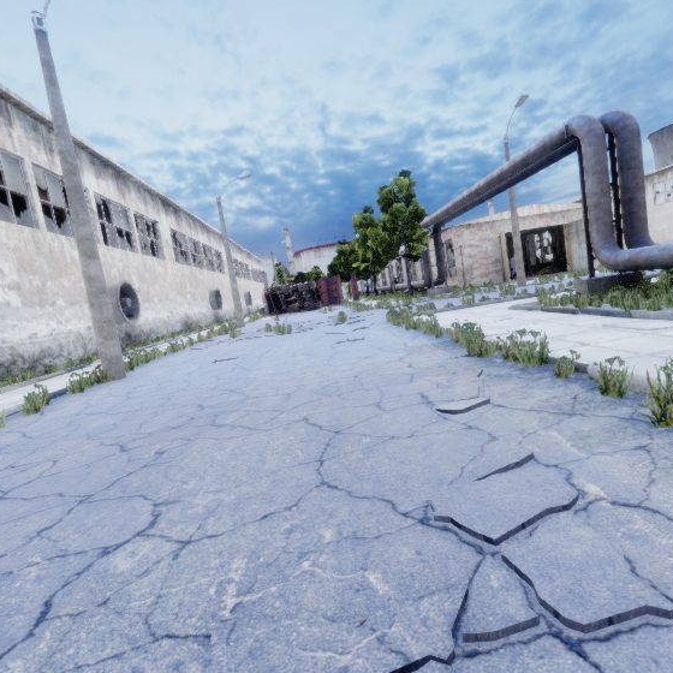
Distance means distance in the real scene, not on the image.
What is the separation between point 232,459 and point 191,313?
1155 inches

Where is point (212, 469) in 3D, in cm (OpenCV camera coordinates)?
(-107, 115, 342)

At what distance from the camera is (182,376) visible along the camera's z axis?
8950 millimetres

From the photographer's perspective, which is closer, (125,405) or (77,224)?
(125,405)

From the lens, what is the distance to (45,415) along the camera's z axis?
708 centimetres

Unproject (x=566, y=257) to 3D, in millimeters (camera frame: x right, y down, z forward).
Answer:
(18682, -6407, 30164)

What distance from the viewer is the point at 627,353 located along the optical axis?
15.7 feet

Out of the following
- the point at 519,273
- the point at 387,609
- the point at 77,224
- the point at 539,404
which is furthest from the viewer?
the point at 519,273

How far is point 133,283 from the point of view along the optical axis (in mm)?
21835

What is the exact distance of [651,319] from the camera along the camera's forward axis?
6.72 meters

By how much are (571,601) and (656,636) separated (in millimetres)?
259

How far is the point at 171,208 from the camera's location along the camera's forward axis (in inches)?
1177

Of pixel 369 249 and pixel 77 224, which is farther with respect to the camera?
pixel 369 249

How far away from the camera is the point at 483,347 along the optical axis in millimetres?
5883

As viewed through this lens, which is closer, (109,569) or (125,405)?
(109,569)

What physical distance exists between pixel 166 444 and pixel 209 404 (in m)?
1.52

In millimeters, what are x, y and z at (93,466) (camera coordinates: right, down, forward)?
(-2425, 1299, 3997)

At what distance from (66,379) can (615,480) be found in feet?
46.2

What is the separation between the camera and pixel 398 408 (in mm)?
4204

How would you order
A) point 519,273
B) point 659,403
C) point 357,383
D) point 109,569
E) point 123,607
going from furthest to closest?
point 519,273
point 357,383
point 659,403
point 109,569
point 123,607

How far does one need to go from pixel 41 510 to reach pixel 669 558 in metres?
4.12

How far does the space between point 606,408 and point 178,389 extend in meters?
6.74

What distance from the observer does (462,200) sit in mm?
19034
